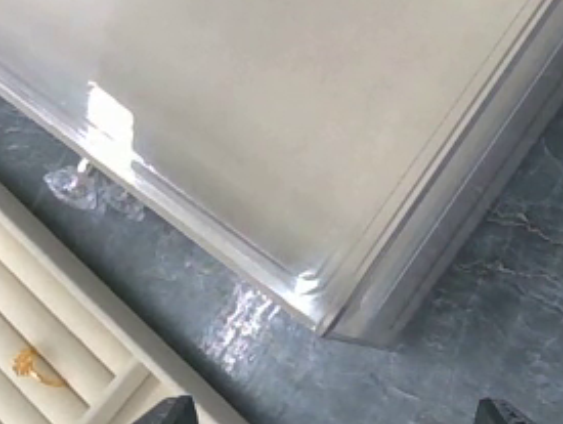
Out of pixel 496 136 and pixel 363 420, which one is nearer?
pixel 496 136

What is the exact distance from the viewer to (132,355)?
30.3 centimetres

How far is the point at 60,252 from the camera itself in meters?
0.325

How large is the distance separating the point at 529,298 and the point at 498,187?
0.137ft

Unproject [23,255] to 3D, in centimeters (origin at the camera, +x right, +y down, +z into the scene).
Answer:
(-10.3, 1.8, 32.8)

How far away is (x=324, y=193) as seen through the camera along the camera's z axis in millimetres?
263

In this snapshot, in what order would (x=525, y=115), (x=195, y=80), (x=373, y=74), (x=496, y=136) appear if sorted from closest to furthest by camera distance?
(x=496, y=136), (x=525, y=115), (x=373, y=74), (x=195, y=80)

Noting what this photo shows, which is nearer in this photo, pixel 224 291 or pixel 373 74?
pixel 373 74

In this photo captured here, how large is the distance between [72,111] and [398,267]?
12.6 centimetres

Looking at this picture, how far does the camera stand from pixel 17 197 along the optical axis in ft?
1.164

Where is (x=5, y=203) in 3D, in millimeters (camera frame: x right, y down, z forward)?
(-110, -3, 331)

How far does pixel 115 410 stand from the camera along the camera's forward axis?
0.306m

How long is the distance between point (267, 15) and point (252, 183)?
0.195ft

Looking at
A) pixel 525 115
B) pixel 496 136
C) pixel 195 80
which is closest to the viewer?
pixel 496 136

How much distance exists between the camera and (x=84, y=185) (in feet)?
1.133

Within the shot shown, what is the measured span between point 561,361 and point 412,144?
0.094 meters

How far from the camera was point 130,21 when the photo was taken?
0.303 metres

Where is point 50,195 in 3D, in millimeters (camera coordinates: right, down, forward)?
(-97, -6, 350)

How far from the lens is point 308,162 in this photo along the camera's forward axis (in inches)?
10.55

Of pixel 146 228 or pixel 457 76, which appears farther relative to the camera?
pixel 146 228

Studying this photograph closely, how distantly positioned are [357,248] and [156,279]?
0.128 m

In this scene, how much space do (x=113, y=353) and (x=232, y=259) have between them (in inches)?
3.51

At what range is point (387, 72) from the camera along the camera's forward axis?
0.267 meters
